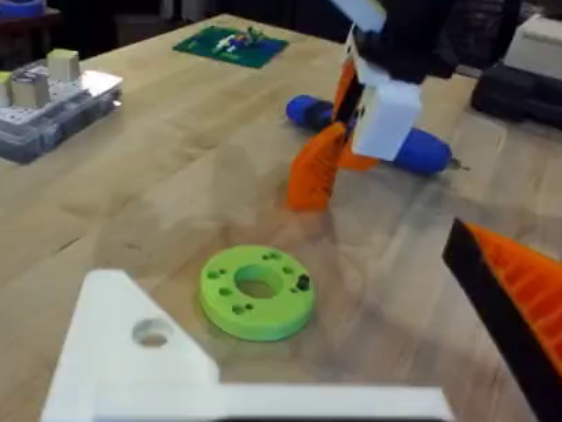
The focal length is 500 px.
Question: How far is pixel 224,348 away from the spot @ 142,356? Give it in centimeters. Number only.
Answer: 26.0

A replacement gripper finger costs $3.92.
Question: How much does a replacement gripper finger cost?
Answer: A replacement gripper finger costs $3.92.

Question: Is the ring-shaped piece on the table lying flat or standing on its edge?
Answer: Lying flat

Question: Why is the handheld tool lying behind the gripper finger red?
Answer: It isn't red; it's blue.

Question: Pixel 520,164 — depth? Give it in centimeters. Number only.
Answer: 65.3

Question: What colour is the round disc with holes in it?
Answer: Bright green

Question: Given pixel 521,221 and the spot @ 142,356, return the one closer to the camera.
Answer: spot @ 142,356

